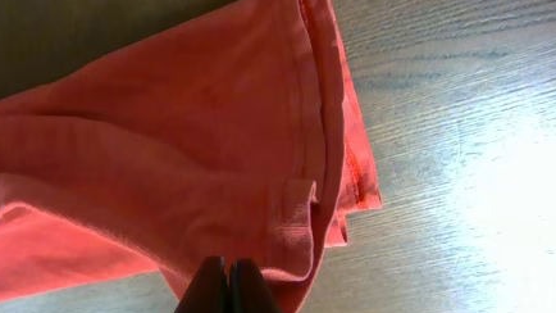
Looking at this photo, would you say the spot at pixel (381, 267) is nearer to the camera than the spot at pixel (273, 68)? No
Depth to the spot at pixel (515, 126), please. Approximately 25.6 cm.
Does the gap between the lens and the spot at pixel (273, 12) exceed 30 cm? No
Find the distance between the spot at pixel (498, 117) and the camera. The camera is 25.3 cm from the spot at pixel (498, 117).
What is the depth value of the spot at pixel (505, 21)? The camera is 23.1 cm from the spot at pixel (505, 21).
